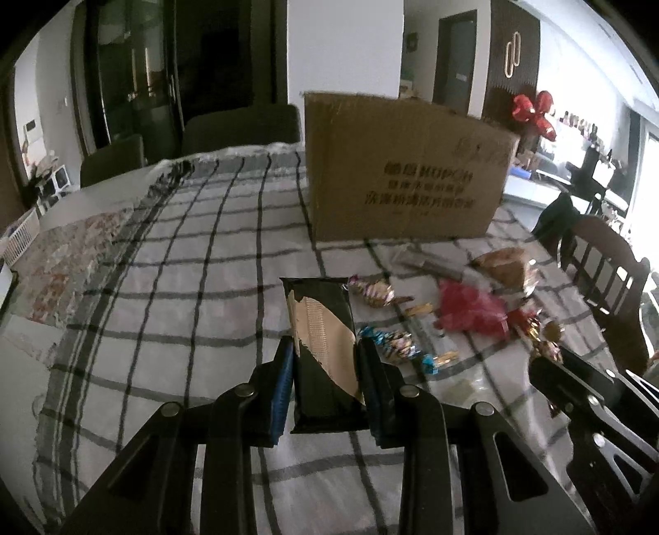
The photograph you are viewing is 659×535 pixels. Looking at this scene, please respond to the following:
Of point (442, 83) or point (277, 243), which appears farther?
point (442, 83)

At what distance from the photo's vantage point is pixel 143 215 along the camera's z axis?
339 millimetres

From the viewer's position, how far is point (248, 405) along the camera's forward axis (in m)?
0.07

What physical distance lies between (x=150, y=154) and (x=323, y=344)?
1.90m

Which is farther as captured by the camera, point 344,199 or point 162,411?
point 344,199

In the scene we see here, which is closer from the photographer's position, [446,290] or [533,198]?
[446,290]

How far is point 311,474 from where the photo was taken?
118 millimetres

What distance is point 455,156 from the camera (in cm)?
20.5

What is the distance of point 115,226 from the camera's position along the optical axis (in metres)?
0.32

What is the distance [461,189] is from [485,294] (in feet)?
0.39

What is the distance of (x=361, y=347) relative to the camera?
11.4cm

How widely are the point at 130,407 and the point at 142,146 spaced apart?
808 millimetres

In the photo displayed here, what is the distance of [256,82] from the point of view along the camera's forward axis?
110.5cm

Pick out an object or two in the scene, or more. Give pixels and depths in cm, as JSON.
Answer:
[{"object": "checked tablecloth", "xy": [185, 255], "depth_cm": 26.0}, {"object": "flat black-and-gold foil snack packet", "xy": [323, 350], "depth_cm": 11.6}]

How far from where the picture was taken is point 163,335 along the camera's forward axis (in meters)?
0.18

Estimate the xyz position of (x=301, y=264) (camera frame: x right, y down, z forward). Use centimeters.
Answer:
(-2.5, -1.5, 24.9)

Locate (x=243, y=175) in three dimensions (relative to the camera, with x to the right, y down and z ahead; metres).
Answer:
(-0.155, -0.194, 0.427)

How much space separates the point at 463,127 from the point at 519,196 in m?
2.47
